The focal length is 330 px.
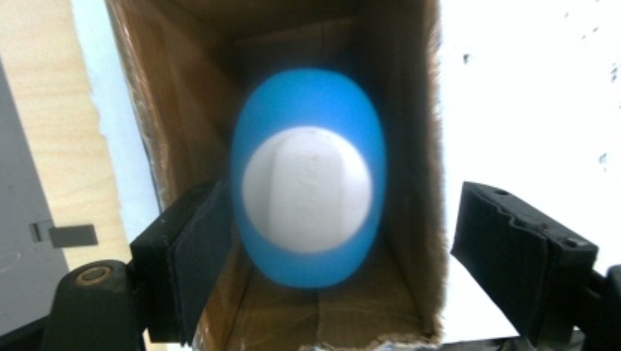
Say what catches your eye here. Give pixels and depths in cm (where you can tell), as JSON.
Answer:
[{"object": "bottle", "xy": [306, 251]}, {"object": "box", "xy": [179, 110], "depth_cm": 12.7}]

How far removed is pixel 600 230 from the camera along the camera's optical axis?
284mm

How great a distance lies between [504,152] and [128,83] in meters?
0.28

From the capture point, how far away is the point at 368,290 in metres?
0.15

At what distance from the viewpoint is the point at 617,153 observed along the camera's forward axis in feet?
0.88

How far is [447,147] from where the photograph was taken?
10.61 inches

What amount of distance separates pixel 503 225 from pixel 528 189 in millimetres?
241

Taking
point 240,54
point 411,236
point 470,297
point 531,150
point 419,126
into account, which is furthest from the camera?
point 470,297

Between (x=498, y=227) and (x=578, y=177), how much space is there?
0.866ft

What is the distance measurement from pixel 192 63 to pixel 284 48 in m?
0.12

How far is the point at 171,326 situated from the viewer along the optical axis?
0.224 ft

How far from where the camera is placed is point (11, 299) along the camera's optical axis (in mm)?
930

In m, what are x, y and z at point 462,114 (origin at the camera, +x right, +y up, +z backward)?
(0.123, 0.049, -0.264)

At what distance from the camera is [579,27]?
0.25 meters

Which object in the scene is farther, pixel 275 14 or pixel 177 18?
pixel 275 14

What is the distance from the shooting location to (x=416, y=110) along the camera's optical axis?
0.11 metres

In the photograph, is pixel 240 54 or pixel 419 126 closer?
pixel 419 126

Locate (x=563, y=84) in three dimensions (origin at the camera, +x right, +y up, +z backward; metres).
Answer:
(0.201, 0.072, -0.259)
